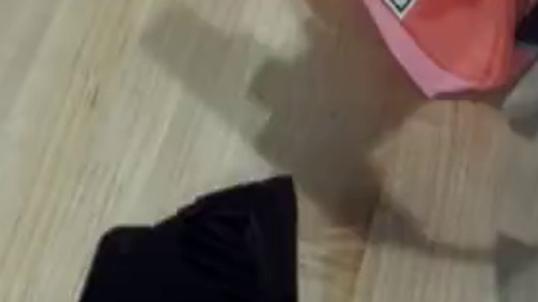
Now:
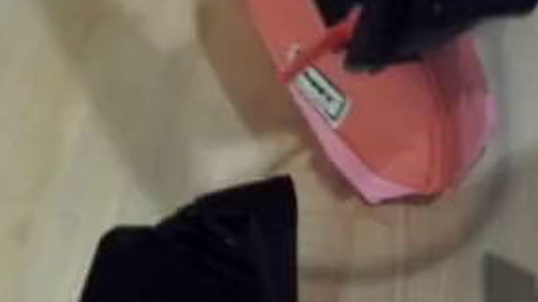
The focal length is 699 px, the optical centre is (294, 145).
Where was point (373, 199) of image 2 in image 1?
[429, 92]
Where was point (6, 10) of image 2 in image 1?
out of view
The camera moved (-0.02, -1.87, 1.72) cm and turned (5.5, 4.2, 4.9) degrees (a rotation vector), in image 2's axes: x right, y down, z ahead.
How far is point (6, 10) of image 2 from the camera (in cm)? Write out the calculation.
In image 1: out of view, so can't triangulate
Estimated depth ≈ 36.2 cm
